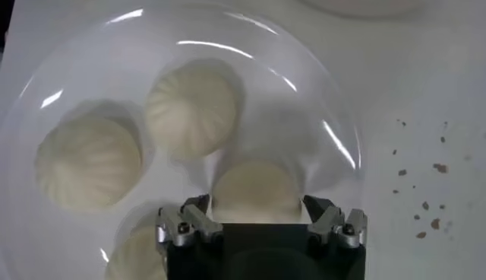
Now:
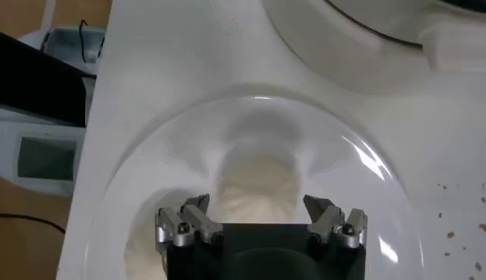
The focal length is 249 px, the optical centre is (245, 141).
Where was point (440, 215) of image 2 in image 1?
[394, 152]
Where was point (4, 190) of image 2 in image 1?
out of view
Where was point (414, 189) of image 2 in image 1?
[371, 123]
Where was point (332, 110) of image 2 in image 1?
[290, 32]
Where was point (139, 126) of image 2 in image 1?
[70, 36]
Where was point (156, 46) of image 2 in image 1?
out of view
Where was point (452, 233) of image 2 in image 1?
[405, 171]
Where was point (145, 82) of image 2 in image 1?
out of view
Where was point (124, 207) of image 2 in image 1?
[44, 117]
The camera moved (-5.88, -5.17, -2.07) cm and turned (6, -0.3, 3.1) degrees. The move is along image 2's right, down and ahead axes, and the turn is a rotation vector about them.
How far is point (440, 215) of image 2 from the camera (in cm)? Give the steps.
Match in image 1: (394, 152)
Lens distortion: small
Corrected for the turn = (394, 152) rotated by (-6, 0.3, -3.1) degrees = (398, 170)
Disparity in y = 170 - 215 = -45 px
Pixels from centre = 170 - 141 = 29 px
Depth = (focal length * move down - pixels from centre * move ahead) / disparity = (249 * (-5.17) - 29 * (-2.07)) / (-45) = (-1287.33 - (-60.03)) / (-45) = -1227.3 / (-45) = 27.3 cm
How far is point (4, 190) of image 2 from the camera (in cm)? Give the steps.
Match in image 1: out of view, so can't triangulate
Depth by eye ≈ 95.0 cm
